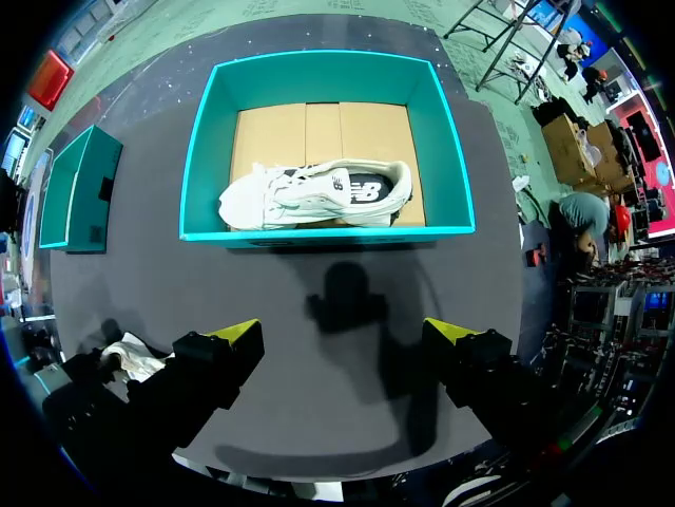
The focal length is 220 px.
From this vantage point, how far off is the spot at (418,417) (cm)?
Roughly 35.0 cm from the viewpoint.
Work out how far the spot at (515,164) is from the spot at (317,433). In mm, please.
About 1996 mm apart.
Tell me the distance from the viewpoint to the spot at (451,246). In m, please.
0.389 m.
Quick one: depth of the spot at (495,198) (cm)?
I'd say 41.1 cm.
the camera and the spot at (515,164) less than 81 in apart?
yes
